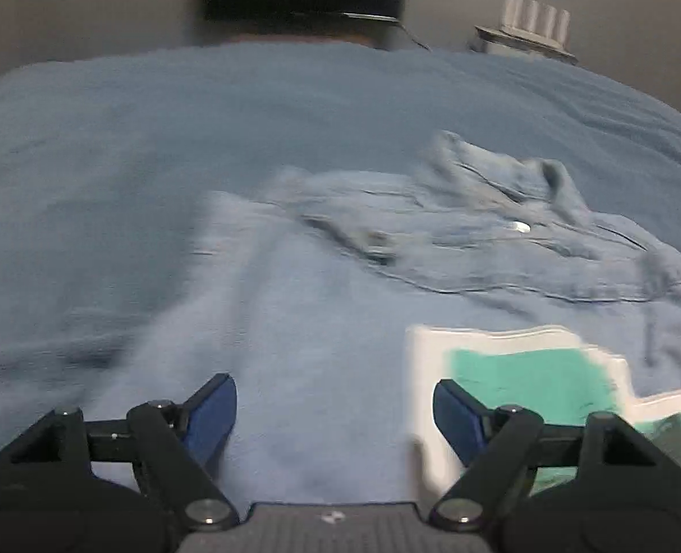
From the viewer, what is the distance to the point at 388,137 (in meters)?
0.498

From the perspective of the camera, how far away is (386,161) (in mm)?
449

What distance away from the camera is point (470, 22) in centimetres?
147.7

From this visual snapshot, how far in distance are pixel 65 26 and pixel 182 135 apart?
5.745 feet

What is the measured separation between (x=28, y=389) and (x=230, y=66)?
651 mm

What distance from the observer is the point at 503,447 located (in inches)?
3.24

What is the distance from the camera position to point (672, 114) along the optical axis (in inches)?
26.88

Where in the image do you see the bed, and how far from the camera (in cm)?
[93, 160], 42.8 cm

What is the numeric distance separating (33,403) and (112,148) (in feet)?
1.158

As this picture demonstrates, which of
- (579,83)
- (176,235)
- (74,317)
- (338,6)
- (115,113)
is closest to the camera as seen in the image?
(74,317)

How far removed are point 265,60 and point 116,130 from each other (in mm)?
347

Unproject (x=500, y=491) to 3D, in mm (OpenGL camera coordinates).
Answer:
(29, -38, -66)

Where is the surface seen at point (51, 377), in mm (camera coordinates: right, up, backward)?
(-176, -60, -213)

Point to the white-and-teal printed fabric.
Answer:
(524, 377)

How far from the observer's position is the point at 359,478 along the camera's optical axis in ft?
0.616

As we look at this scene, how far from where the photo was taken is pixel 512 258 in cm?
32.1

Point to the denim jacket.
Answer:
(466, 257)

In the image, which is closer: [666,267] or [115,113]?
[666,267]

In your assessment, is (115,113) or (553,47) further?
(553,47)

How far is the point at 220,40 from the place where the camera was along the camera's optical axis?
5.085 feet
